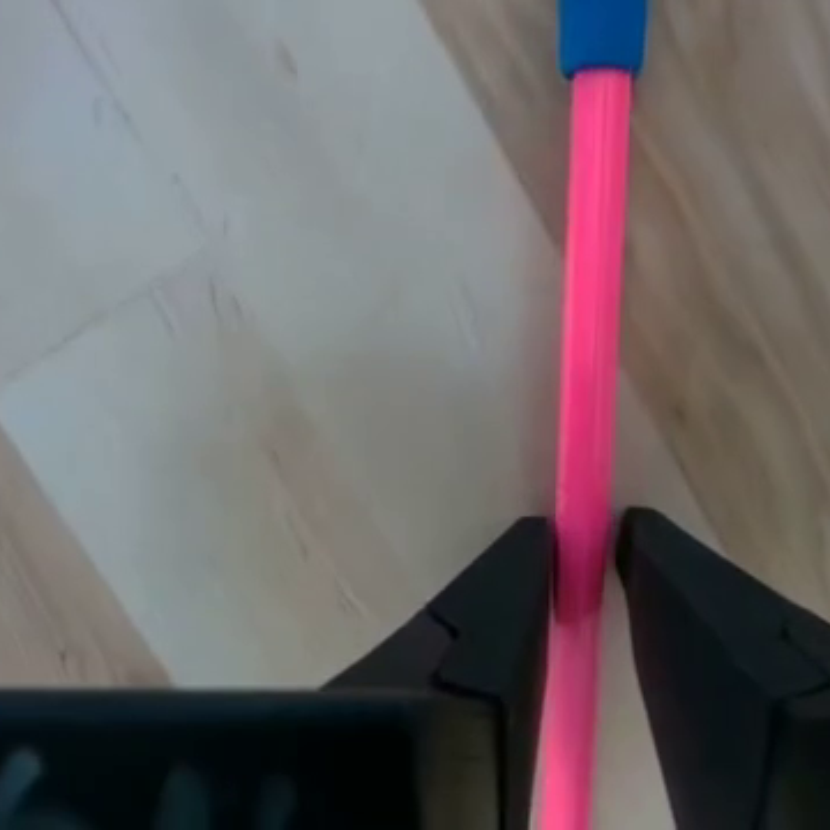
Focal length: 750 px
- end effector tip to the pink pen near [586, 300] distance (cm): 4.1
